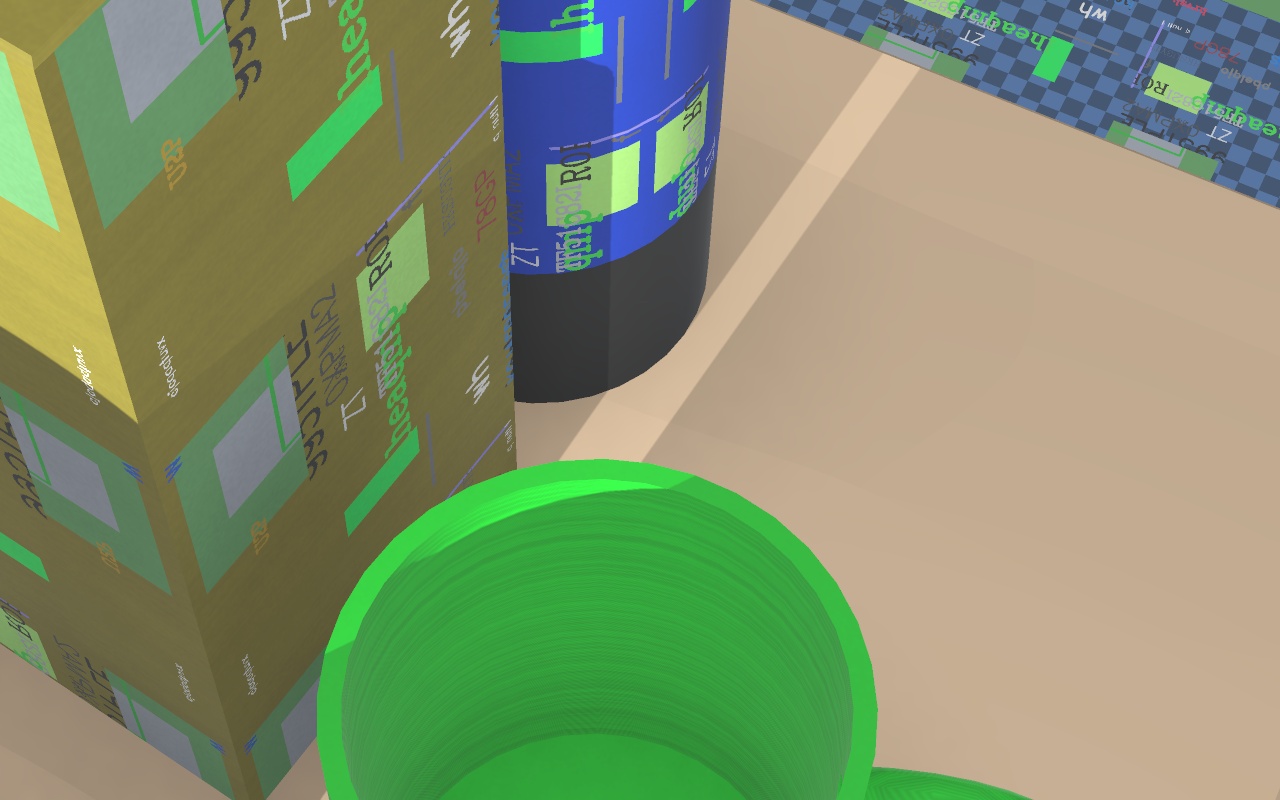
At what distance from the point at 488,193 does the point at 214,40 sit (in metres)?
0.090

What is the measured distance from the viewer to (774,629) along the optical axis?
1.106 feet

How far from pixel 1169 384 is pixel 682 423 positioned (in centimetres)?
8.5

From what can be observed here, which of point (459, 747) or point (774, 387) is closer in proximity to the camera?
point (459, 747)

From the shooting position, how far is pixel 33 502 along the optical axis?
33.4 cm

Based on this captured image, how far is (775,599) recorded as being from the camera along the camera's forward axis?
1.083 feet

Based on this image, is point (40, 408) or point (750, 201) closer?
point (40, 408)

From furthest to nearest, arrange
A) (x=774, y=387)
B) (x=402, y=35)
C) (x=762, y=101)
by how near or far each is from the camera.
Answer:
(x=762, y=101)
(x=774, y=387)
(x=402, y=35)

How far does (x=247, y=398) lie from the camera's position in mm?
309

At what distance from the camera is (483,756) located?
38.9cm

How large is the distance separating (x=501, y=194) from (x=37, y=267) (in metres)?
0.093

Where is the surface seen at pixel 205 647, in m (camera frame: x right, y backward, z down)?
(-0.059, -0.338, 0.033)

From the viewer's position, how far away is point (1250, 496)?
0.424 meters

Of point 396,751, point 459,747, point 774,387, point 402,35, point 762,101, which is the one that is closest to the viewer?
point 402,35

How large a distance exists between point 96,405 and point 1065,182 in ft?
0.728

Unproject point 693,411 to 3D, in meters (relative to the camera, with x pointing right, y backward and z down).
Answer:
(0.009, -0.430, 0.002)

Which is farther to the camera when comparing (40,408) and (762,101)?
(762,101)

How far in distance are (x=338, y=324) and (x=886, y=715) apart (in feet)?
0.418

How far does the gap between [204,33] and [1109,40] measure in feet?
4.837

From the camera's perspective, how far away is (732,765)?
1.262 feet

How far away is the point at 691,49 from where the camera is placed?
1.199 feet

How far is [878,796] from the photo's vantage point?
314mm

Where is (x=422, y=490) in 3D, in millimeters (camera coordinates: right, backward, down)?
(-33, -381, 14)
